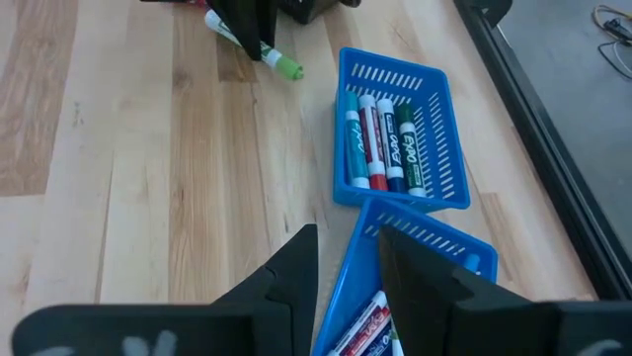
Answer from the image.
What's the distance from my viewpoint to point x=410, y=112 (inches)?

13.5 inches.

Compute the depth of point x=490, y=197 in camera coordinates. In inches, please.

13.6 inches.

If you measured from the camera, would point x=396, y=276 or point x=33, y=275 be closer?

Point x=396, y=276.

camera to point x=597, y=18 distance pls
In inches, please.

99.9 inches.

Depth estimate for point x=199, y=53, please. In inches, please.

13.1 inches.

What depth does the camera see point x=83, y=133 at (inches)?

10.5 inches.

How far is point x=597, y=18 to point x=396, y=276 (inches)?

139.9 inches.

